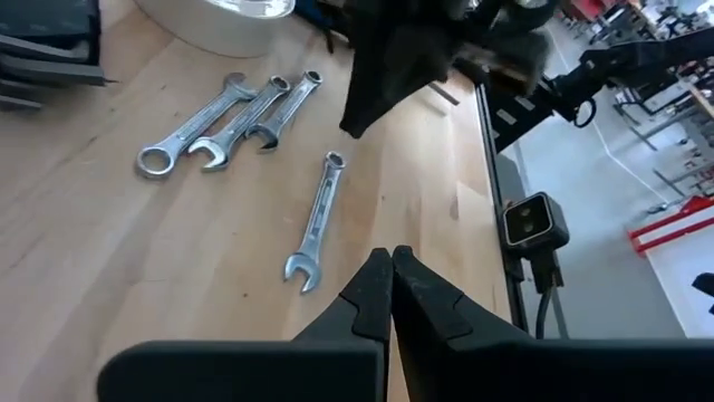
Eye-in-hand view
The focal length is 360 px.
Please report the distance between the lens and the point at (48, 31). 160 mm
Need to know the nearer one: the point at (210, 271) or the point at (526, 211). the point at (210, 271)
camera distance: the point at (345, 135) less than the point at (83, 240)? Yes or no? no
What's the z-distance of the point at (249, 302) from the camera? 183 mm
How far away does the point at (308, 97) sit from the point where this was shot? 295 mm
